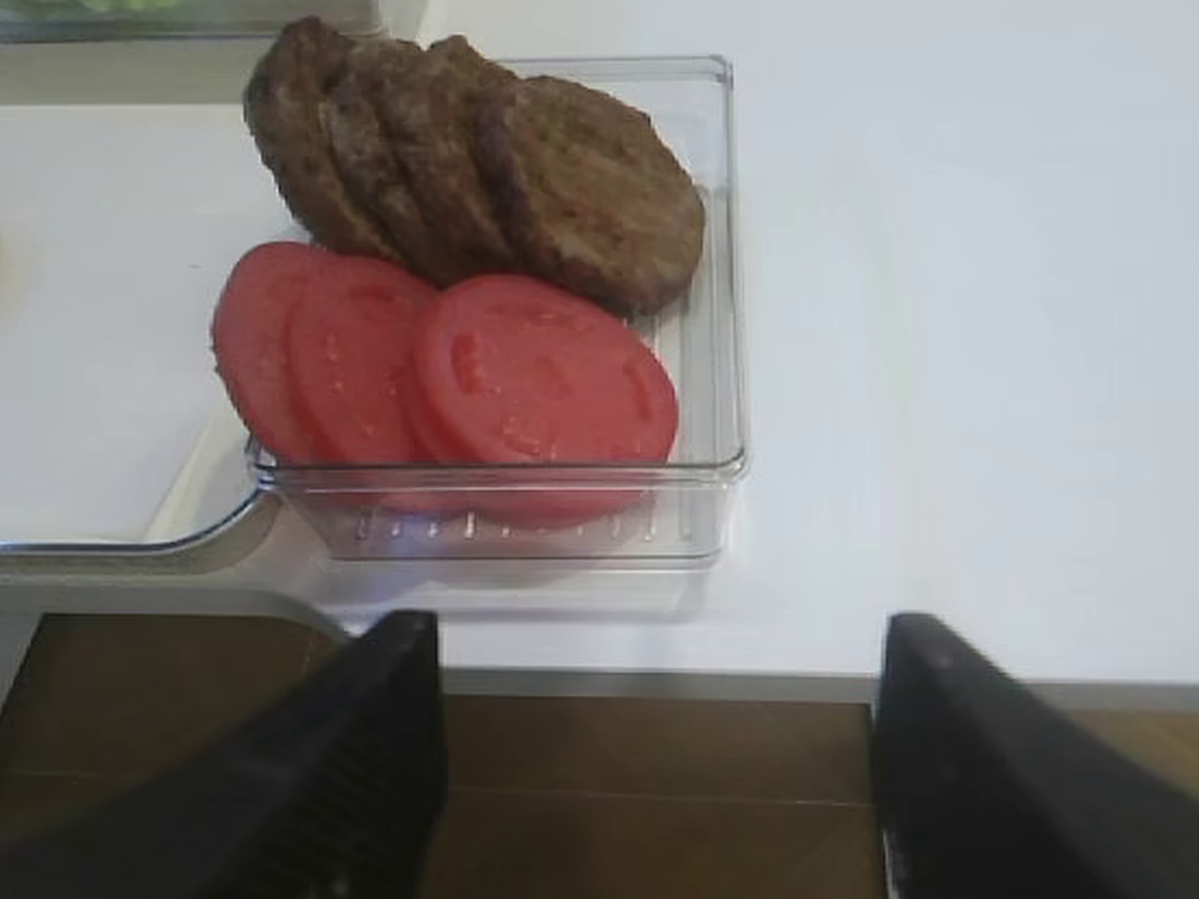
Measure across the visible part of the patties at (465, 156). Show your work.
Actual size ≈ 7.8 cm
Edge pixels: (429, 48), (503, 269)
Apparent size = sqrt((503 - 429)^2 + (269 - 48)^2) = 233 px
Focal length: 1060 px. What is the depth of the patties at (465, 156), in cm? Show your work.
Distance = focal length * actual size / apparent size = 1060 * 7.8 / 233 = 35.5 cm
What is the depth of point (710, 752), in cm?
117.0
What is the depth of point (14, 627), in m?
1.26
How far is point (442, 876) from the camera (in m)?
1.10
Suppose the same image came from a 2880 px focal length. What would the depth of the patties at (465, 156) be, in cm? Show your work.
Distance = focal length * actual size / apparent size = 2880 * 7.8 / 233 = 96.4 cm
